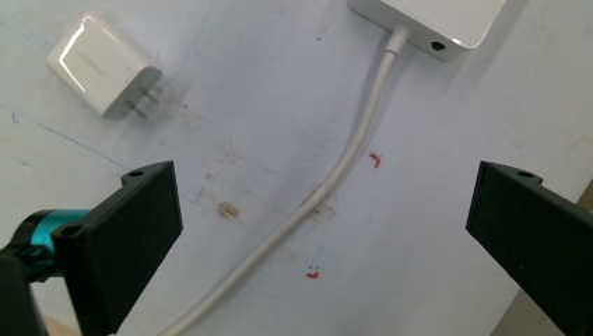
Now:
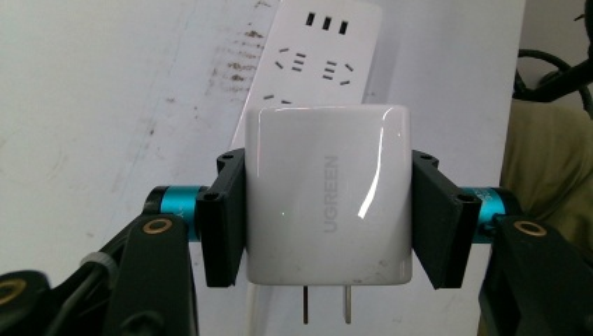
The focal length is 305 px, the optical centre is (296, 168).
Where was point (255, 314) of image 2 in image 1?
[374, 103]
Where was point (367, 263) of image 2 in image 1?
moved
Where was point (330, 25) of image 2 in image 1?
out of view
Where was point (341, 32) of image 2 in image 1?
out of view
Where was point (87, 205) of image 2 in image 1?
out of view
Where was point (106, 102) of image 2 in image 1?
out of view
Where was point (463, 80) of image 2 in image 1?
out of view
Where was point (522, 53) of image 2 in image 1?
out of view
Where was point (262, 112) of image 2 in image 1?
moved
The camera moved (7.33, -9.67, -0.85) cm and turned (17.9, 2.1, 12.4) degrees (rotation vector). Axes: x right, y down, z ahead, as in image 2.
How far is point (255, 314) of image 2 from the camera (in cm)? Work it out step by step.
In image 1: (374, 103)
Lens distortion: small
With the camera's turn undone = (374, 103) rotated by (-17.9, -2.1, -12.4) degrees = (355, 185)
Disparity in y = 185 - 314 = -129 px
Pixels from centre = 185 - 168 = 17 px
Depth = (focal length · move down - pixels from centre · move ahead) / disparity = (305 · (-9.67) - 17 · (-0.85)) / (-129) = (-2949.35 - (-14.45)) / (-129) = -2934.9 / (-129) = 22.8 cm
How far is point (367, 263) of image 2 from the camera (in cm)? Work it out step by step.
In image 1: it moved, so can't triangulate
Estimated depth ≈ 7.8 cm
